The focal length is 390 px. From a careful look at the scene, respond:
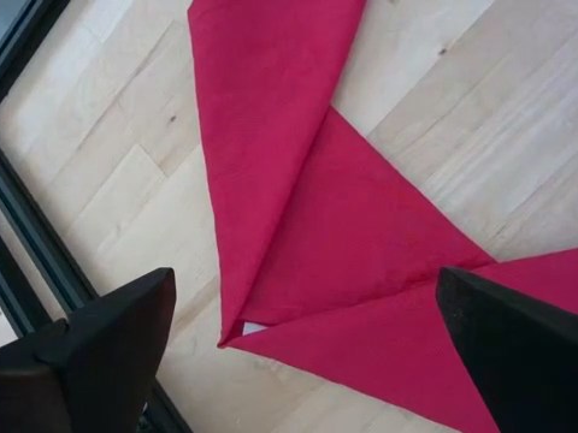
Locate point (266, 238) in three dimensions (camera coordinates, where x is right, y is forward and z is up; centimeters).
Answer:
(-1.5, 25.4, -1.5)

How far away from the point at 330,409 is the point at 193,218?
0.543ft

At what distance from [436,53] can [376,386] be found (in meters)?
0.209

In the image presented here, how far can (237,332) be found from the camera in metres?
0.265

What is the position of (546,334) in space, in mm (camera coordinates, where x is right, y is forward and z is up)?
(46, 71, -21)

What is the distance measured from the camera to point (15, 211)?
33.6cm

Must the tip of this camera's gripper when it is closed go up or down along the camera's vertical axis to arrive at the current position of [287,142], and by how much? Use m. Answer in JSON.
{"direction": "up", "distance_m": 0.069}

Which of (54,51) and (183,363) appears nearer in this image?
(183,363)

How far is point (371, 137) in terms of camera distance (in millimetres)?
257

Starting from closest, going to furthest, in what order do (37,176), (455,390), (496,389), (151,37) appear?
(496,389), (455,390), (151,37), (37,176)

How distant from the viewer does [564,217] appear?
0.219 metres

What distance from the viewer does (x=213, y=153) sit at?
0.274 metres

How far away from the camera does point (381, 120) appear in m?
0.256

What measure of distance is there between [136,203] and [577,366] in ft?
1.005

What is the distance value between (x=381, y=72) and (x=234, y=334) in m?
0.201

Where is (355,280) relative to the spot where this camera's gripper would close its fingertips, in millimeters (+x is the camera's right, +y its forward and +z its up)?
(36, 136, -20)

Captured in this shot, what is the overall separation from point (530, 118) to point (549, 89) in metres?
0.019

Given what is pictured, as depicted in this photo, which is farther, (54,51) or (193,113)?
(54,51)

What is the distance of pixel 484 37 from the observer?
9.42 inches

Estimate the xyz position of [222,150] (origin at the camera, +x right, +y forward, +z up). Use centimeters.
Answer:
(-4.7, 27.2, 4.6)

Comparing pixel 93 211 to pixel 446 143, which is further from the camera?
pixel 93 211

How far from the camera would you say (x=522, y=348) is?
77mm

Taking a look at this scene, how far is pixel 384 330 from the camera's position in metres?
0.233

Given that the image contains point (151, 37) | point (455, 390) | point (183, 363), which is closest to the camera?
point (455, 390)

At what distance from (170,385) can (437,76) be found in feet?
0.943

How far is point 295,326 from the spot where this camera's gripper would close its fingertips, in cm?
14.8

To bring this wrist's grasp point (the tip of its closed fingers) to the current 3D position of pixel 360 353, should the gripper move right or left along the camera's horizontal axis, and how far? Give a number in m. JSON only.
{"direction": "right", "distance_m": 0.037}
